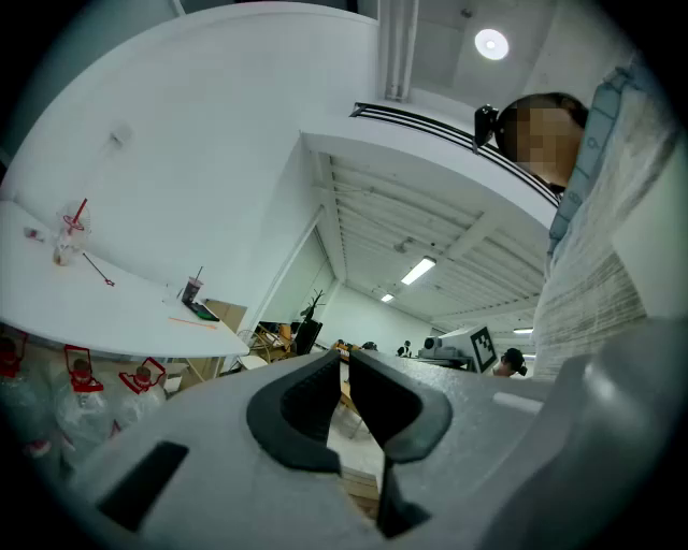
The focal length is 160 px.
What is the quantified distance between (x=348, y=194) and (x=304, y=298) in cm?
265.7

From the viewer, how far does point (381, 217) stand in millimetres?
2374

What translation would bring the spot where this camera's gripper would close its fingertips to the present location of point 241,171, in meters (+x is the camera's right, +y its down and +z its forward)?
(-0.765, -0.790, 0.859)

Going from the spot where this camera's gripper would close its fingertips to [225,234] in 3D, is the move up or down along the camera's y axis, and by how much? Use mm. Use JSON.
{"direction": "up", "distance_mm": 339}

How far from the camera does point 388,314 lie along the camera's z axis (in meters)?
5.584

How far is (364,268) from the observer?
4359mm

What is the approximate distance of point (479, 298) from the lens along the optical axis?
9.733 feet

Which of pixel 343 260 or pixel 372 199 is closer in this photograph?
pixel 372 199

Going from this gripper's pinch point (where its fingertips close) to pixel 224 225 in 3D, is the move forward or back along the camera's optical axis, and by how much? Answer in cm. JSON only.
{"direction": "forward", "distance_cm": 93.4}

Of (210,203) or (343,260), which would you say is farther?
(343,260)

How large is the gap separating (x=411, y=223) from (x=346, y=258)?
2344 millimetres

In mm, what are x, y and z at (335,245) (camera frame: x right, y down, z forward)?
(-187, -571, 3548)

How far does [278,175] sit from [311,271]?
2494 millimetres

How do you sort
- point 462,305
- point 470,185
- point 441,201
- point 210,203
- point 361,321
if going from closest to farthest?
point 210,203 < point 470,185 < point 441,201 < point 462,305 < point 361,321

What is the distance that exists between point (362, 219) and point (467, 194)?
1.657 m

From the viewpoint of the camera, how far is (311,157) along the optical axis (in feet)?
5.259

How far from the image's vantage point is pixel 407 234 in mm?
2438

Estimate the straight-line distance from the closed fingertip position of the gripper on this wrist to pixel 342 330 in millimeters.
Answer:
5726

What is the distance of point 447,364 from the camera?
170mm

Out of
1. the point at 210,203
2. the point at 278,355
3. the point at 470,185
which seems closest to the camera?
the point at 210,203

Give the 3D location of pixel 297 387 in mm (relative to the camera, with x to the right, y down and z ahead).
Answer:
(-22, 55, 65)

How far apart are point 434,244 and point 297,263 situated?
7.791 feet

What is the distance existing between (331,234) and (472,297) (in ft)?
11.106

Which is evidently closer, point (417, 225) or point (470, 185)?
point (470, 185)

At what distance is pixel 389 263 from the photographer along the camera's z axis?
3536 millimetres

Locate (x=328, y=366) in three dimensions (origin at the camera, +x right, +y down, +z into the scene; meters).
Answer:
(-0.010, 0.058, 0.090)

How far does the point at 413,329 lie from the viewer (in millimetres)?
5419
